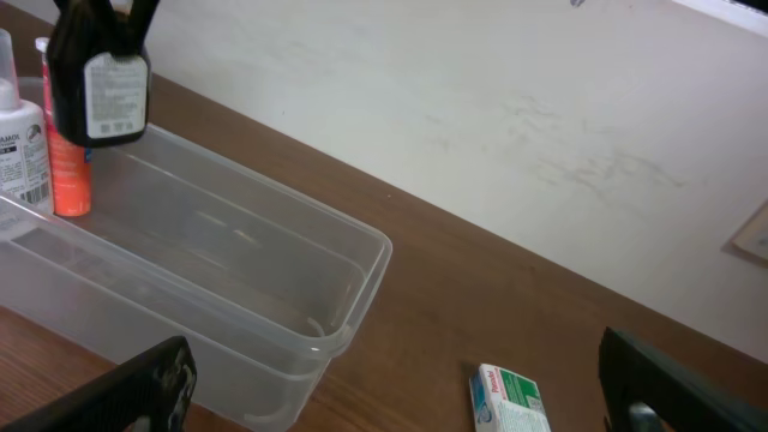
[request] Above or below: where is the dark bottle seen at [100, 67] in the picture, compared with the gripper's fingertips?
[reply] above
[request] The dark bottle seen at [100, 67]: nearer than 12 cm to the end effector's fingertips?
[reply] no
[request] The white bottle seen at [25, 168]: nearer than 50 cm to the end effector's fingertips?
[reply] yes
